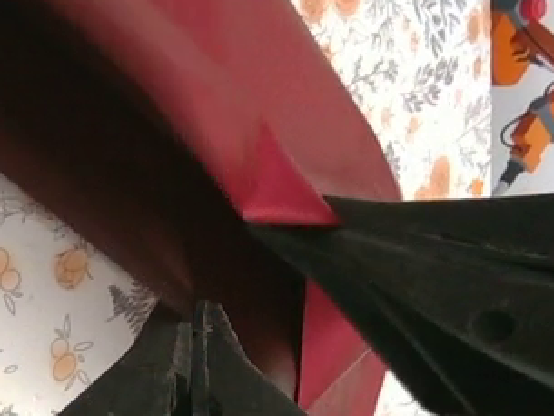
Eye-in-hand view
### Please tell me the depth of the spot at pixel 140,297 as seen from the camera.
33.4cm

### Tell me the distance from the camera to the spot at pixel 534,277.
15.3cm

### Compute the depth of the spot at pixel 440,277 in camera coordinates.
16.2cm

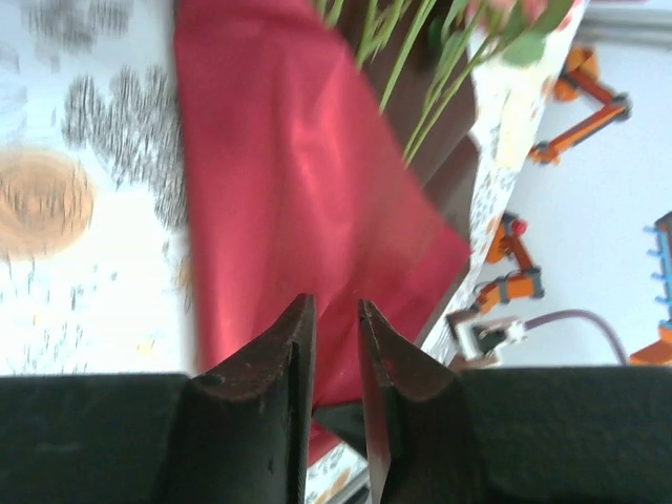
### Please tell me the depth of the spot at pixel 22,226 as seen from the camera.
14.2cm

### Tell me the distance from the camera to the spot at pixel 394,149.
30.8cm

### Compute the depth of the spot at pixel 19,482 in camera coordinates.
2.9cm

